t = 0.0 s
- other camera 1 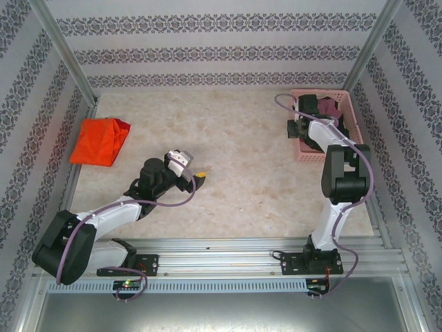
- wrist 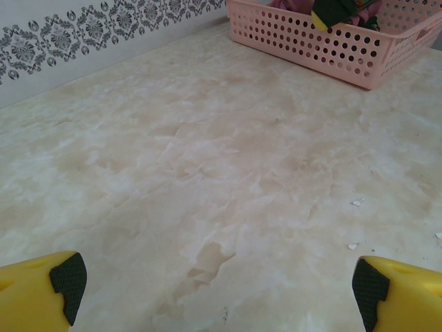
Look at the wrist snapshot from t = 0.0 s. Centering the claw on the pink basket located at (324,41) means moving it 166 millimetres to the right and 64 millimetres up.
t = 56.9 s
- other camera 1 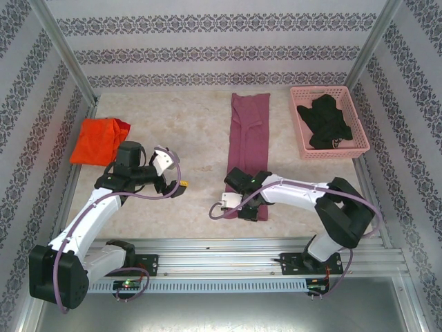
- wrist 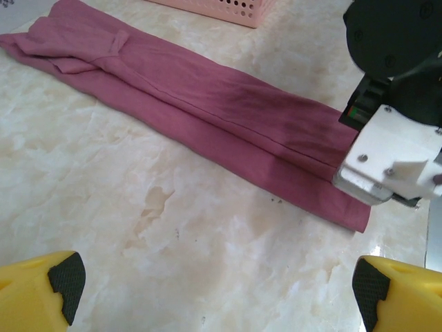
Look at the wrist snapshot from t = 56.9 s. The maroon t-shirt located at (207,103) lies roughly 306 millimetres from the fingertips.
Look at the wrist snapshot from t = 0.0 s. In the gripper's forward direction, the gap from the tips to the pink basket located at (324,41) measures 400 millimetres.
